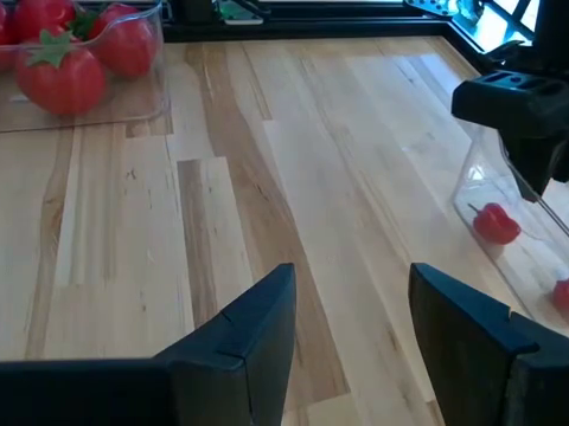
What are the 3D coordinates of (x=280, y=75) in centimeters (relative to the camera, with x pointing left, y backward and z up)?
(0.4, -46.9, 16.7)

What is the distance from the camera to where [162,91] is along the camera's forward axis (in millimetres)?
417

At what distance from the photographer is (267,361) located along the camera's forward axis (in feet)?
0.226

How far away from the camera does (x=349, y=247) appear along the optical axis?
308 mm

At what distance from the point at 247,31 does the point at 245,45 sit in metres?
0.019

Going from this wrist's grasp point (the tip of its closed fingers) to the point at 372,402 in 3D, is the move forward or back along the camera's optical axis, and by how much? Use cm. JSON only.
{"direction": "forward", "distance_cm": 12.7}

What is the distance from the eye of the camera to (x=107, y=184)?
33.9 centimetres

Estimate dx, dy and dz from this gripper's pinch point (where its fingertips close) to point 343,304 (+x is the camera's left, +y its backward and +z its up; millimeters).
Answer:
(-21, -169, -48)

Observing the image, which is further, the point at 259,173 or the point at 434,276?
the point at 259,173

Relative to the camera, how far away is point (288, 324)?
87 mm

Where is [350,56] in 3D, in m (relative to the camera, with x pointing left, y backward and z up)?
(-0.090, -0.512, 0.212)

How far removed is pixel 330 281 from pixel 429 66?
0.373 m

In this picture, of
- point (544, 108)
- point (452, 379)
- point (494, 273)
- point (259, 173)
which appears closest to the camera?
point (452, 379)

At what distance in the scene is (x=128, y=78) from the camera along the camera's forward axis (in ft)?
1.247

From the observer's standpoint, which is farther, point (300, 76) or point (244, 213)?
point (300, 76)

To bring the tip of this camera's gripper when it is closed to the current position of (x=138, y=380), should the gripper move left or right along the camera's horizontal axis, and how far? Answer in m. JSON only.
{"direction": "left", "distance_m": 0.035}

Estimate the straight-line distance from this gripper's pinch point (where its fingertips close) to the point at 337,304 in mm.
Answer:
177

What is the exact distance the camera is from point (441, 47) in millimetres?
547

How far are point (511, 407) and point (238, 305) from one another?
0.166ft

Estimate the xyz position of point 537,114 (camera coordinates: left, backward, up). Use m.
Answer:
(-0.127, -0.180, 0.050)

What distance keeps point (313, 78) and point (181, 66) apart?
15.6cm

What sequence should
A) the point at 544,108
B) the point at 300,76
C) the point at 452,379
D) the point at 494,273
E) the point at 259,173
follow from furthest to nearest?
1. the point at 300,76
2. the point at 259,173
3. the point at 494,273
4. the point at 544,108
5. the point at 452,379

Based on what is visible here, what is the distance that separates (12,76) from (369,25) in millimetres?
432

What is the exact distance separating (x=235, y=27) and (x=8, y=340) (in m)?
0.419

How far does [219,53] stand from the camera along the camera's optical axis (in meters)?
0.491

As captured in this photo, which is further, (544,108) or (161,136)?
(161,136)

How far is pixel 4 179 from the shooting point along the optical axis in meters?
0.336
